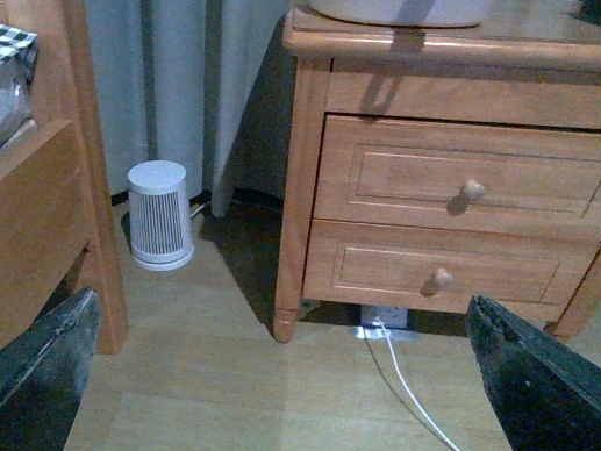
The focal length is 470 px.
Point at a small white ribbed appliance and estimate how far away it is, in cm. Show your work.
Location: (157, 215)
Endpoints: (157, 160), (163, 271)
Apparent size = √((163 − 157)² + (271 − 160)²) = 111 px
True size ≈ 22.2 cm
Distance from the camera = focal length × true size ÷ apparent size = 470 × 22.2 ÷ 111 = 94.0 cm
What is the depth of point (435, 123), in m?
0.527
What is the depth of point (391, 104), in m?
0.520
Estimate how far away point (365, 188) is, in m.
0.586
